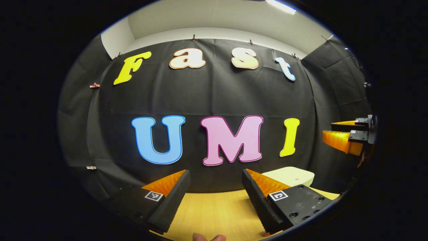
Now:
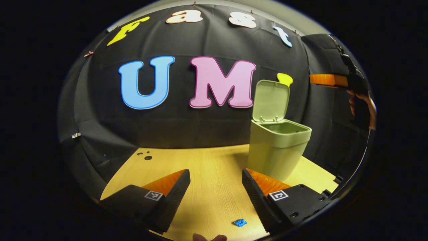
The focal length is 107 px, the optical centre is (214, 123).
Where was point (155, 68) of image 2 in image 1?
[167, 128]
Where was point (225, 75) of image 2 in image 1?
[234, 135]
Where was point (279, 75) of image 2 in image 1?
[286, 121]
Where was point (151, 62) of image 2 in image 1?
[163, 121]
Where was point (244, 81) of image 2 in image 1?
[252, 137]
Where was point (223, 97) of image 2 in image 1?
[234, 155]
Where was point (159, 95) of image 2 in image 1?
[174, 154]
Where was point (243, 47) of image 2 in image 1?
[249, 98]
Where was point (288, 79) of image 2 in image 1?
[295, 123]
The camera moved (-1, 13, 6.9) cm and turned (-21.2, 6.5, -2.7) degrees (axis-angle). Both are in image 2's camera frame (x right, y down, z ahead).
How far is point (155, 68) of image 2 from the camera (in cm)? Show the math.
In image 1: (167, 128)
Lens distortion: too large to triangulate
Depth ≈ 39.9 cm
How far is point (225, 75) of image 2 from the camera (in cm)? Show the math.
In image 1: (234, 135)
Lens distortion: too large to triangulate
Depth ≈ 49.6 cm
